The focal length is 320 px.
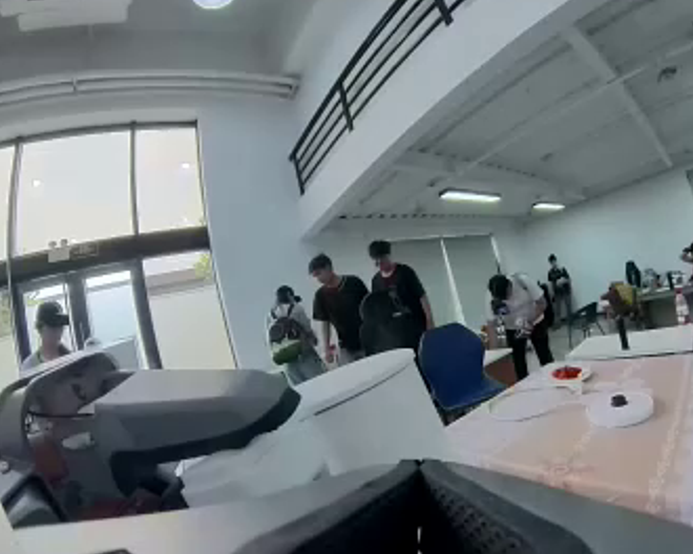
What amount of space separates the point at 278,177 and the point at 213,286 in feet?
5.88

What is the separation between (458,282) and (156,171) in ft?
16.88

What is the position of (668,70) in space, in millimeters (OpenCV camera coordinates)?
(2288, -1675, 1397)

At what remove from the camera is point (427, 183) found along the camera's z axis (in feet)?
13.45

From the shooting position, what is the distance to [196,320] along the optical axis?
13.736ft

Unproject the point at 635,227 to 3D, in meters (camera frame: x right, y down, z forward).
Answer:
(4.972, -0.998, 4.119)

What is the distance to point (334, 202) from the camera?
3.55 m

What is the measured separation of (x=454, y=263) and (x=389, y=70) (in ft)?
12.10

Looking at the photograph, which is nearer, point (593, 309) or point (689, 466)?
point (689, 466)

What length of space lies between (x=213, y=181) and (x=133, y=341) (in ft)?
7.57

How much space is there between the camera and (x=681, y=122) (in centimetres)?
261.0

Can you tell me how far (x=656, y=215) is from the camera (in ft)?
12.44

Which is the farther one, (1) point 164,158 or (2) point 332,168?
(1) point 164,158

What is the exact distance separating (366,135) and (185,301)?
3.12m

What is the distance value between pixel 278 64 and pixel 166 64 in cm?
160.4

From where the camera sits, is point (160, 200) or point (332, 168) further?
point (160, 200)

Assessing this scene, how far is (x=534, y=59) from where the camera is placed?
6.404 feet

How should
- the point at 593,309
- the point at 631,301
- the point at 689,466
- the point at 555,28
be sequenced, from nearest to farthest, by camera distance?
the point at 689,466
the point at 555,28
the point at 631,301
the point at 593,309

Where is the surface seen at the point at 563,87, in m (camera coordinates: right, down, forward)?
(1.878, -1.812, 2.246)

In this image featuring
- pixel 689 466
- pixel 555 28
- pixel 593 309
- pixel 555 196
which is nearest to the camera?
pixel 689 466

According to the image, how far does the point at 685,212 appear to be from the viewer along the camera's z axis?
3.38m

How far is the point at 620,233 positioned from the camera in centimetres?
433.4

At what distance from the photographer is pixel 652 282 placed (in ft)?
8.89
